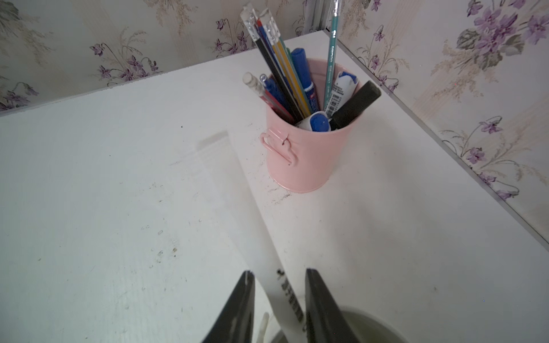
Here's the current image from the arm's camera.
the white paper-wrapped straw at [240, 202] offset from gripper (L/R) - 5 cm to the left
fingertips to the white paper-wrapped straw along approach axis - 14 cm
